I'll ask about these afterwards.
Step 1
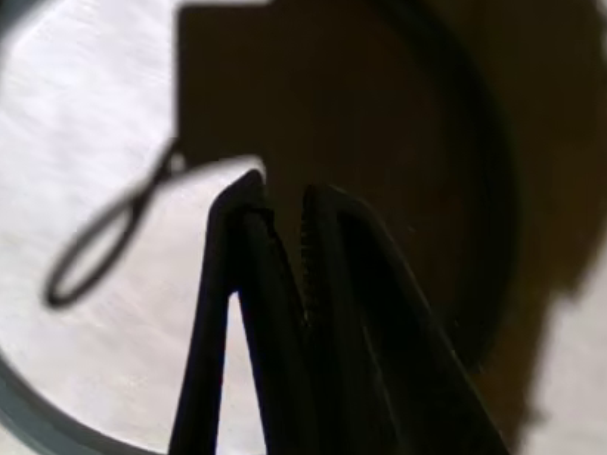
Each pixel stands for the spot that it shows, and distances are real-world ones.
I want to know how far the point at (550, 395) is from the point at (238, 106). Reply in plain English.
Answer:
Straight-line distance, the point at (550, 395) to the point at (238, 106): 7.5 in.
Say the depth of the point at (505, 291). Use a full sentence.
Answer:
The z-distance from the camera to the point at (505, 291) is 16.6 in.
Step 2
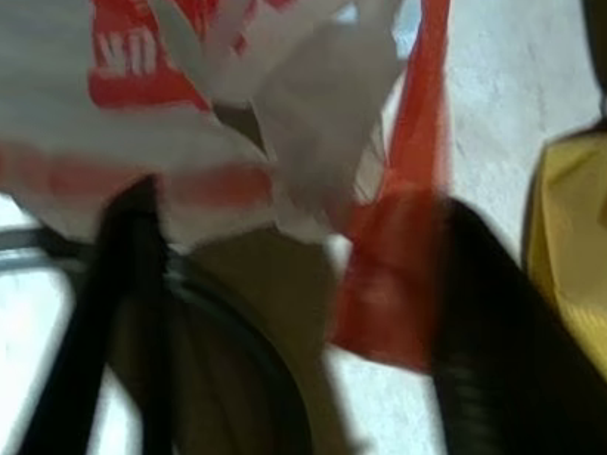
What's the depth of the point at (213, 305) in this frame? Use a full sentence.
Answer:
Along the camera's viewing axis, the point at (213, 305) is 16.8 in out.
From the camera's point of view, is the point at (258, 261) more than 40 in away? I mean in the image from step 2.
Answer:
No.
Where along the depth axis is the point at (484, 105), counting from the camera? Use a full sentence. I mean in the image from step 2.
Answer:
The camera's distance to the point at (484, 105) comes out to 17.6 in.
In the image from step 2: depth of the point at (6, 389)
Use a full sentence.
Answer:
The point at (6, 389) lies at roughly 16.2 in from the camera.
